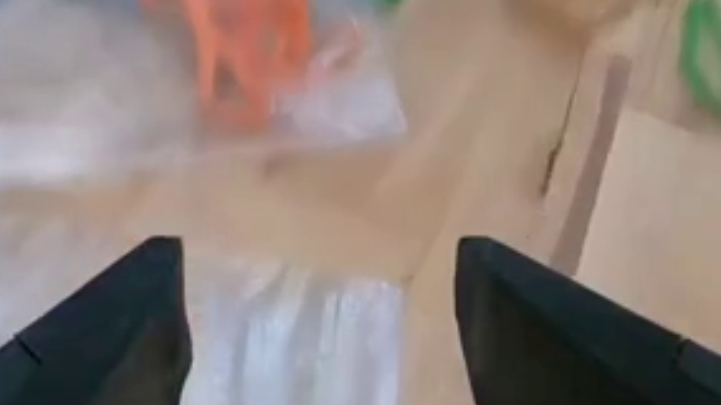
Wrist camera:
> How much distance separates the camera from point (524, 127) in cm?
31.8
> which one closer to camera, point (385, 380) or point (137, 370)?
point (137, 370)
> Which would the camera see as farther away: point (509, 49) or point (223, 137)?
point (509, 49)
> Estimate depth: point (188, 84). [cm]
29.5
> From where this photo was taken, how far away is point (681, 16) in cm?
38.6
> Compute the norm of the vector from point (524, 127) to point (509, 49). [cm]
4.5
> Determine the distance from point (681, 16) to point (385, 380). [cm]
24.3
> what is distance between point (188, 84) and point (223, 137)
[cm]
2.9
